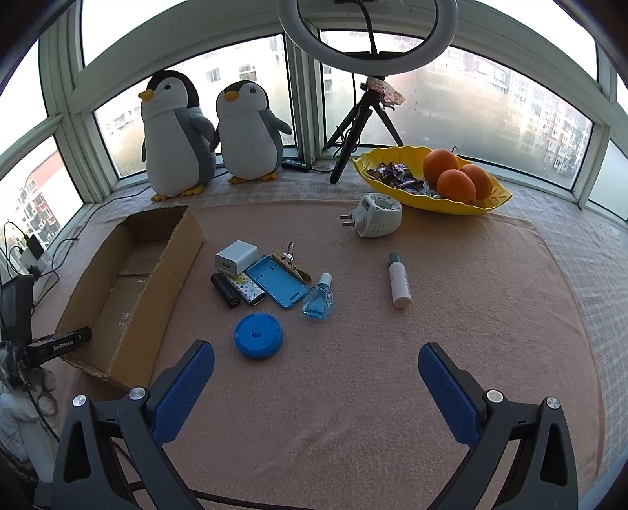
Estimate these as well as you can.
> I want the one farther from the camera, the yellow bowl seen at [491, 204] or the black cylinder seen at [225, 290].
yellow bowl
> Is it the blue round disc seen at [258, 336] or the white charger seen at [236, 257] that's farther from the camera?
white charger
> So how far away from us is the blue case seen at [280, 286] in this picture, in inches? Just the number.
11
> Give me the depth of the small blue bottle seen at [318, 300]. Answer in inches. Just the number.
10
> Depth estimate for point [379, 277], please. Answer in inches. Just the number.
11
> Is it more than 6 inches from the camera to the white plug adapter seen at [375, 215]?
yes
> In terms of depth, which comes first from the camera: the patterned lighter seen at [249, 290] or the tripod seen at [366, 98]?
patterned lighter
